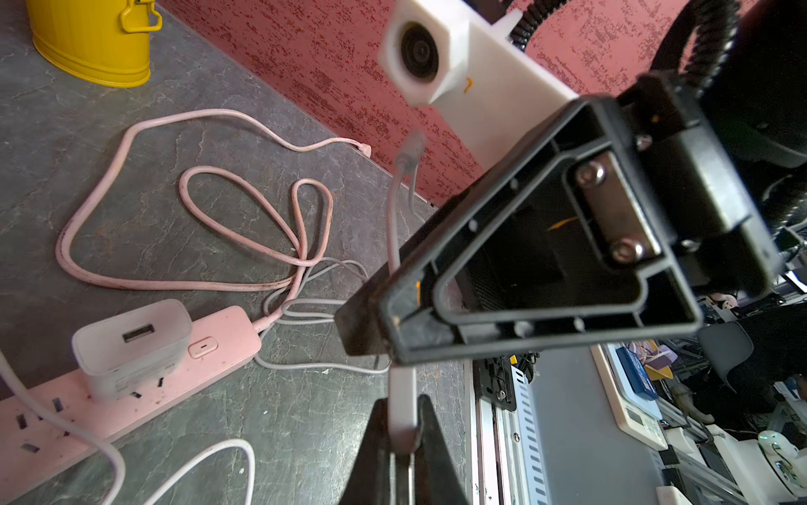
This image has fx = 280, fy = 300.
* **hand lateral shift for the pink power strip @ (209, 340):** 14.7cm left.
* **the white charger @ (131, 345) left/right from fingers:** 14.1cm left.
* **remaining TCP advance to the white charger @ (131, 345):** 4.9cm.
